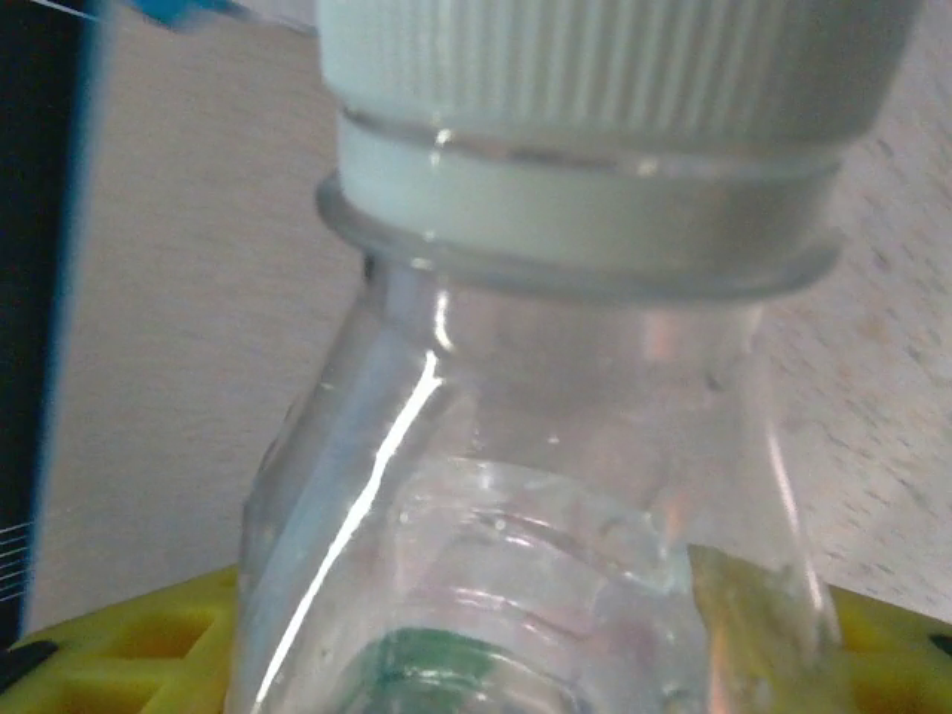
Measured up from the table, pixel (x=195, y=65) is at 0.00 m.
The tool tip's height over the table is 0.15 m.
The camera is 0.22 m above the table.
